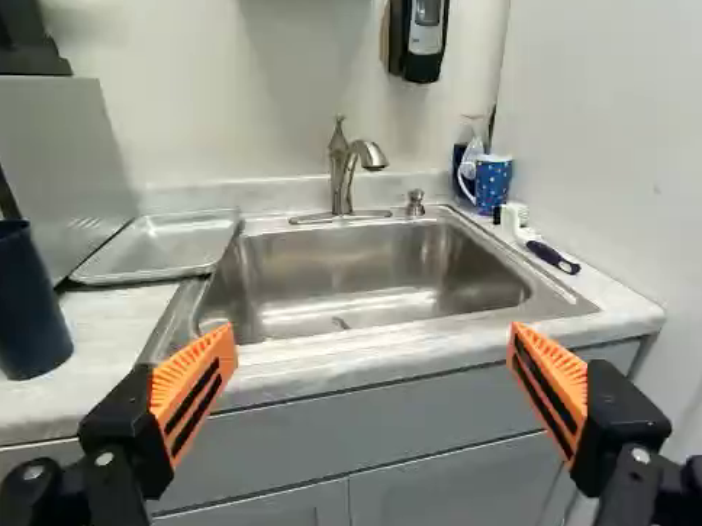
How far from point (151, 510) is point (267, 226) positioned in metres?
0.565

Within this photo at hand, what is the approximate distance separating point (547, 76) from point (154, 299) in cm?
83.5

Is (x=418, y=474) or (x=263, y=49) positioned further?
(x=263, y=49)

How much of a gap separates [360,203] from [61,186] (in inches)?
24.40

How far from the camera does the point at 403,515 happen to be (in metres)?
0.516

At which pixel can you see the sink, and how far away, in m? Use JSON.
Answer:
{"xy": [348, 280], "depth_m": 0.873}

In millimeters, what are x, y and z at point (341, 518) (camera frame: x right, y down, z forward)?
(-13, 361, 494)

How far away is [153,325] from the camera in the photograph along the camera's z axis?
1.642 feet

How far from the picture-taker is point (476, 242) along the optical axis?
732mm

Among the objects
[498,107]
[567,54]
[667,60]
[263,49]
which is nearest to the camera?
[667,60]

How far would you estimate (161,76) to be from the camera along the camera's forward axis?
2.539 ft

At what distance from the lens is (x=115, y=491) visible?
100 millimetres

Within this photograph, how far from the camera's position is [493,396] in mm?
464

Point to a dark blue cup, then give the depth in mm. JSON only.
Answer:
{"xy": [0, 299], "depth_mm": 375}

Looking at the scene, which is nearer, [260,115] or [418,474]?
[418,474]

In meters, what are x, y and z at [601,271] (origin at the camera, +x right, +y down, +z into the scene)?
(0.445, 0.016, 0.589)

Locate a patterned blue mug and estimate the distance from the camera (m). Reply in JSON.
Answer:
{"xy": [490, 181], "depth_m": 0.813}

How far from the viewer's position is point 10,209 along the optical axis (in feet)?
1.532

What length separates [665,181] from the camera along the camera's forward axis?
0.462 meters

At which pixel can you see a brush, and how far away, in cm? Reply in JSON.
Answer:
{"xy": [553, 257], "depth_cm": 60.5}

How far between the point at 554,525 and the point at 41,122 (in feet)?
3.598

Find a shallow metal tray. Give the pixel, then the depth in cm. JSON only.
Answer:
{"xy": [163, 248], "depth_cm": 73.2}
